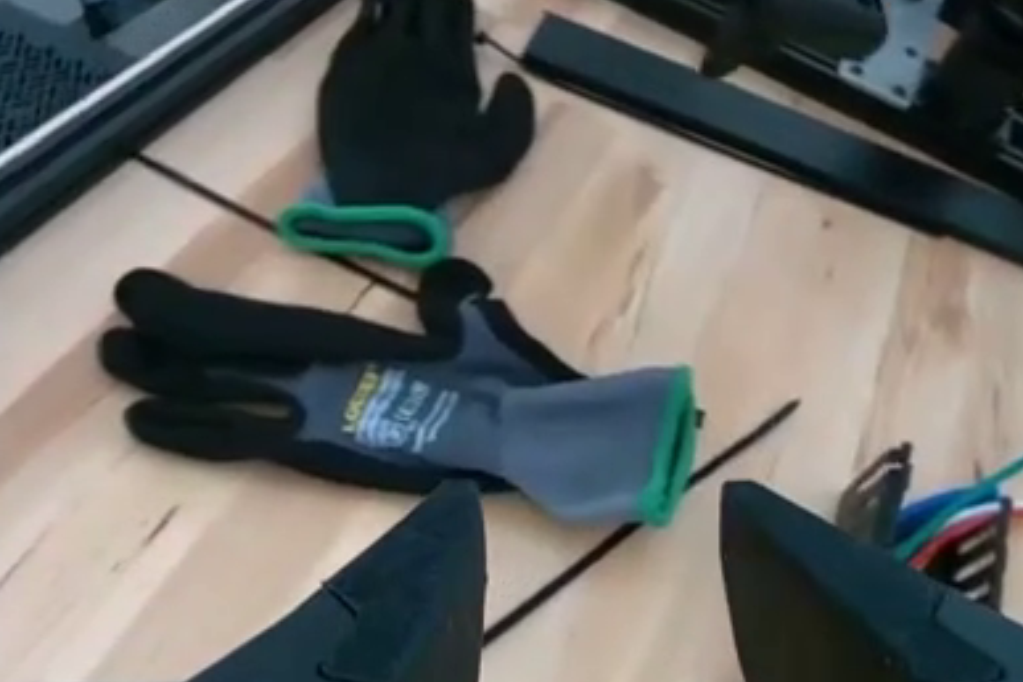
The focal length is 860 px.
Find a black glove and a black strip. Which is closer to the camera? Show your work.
Black glove: at (416, 149), depth: about 42.8 cm
Black strip: at (704, 109), depth: about 51.2 cm
Depths: 42.8 < 51.2
Closer to the camera: black glove
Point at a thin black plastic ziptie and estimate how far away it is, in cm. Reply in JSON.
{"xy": [765, 429], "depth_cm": 39.5}
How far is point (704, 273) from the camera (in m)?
0.445
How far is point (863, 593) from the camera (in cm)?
7.3
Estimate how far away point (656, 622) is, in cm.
32.8
